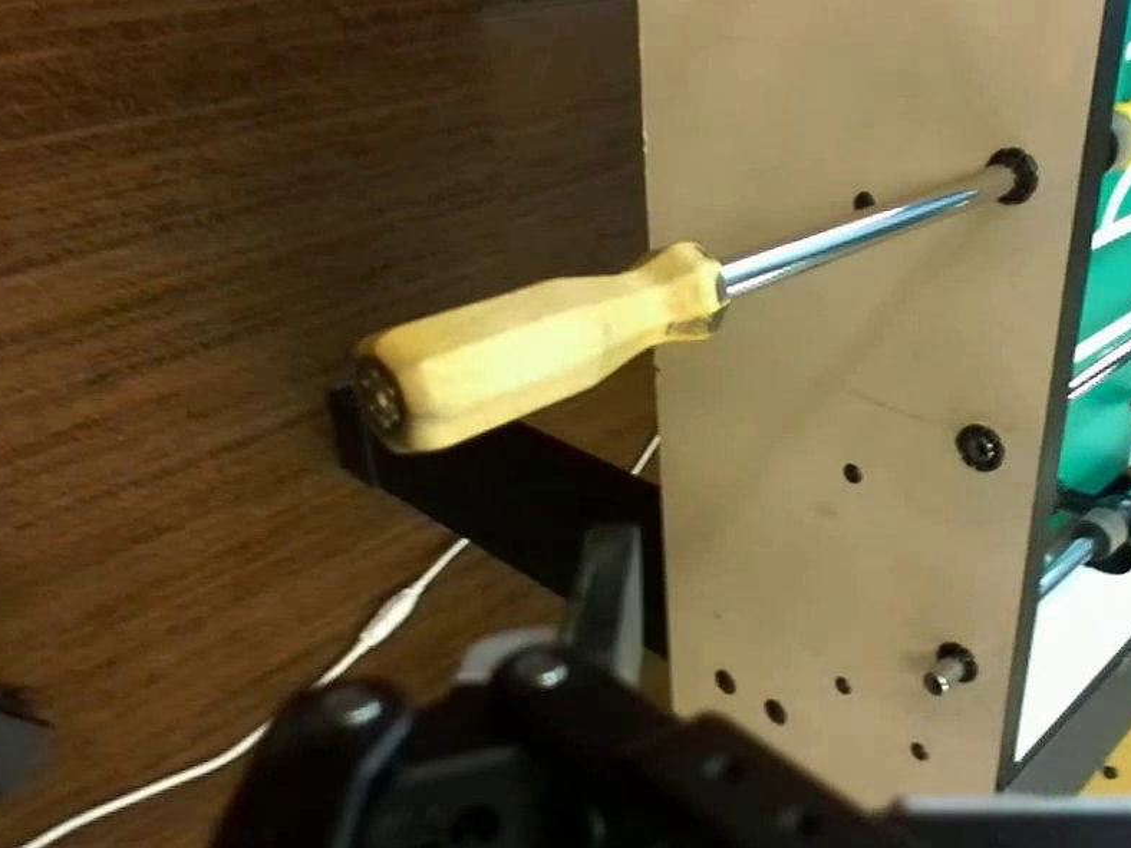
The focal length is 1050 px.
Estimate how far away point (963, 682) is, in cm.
66.3
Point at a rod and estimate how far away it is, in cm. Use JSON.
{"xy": [767, 266], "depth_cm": 38.6}
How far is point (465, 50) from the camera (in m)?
1.23
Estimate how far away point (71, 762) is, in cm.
114.4
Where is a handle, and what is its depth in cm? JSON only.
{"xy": [480, 363], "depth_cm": 29.3}
